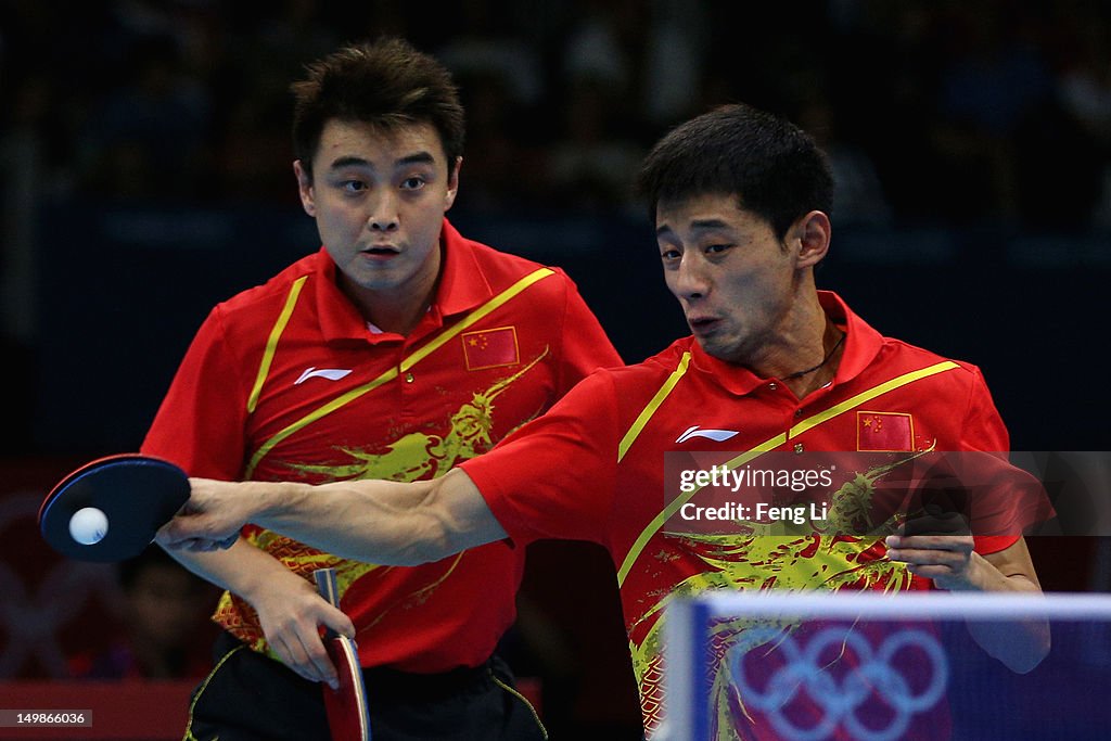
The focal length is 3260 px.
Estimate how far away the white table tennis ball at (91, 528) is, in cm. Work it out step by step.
Edge pixels: (68, 526), (108, 526)
Actual span ≈ 7.7 cm
Span in the image = 108 - 68 = 40 px
Depth = focal length × actual span / span in the image = 3260 × 7.7 / 40 = 627.5 cm
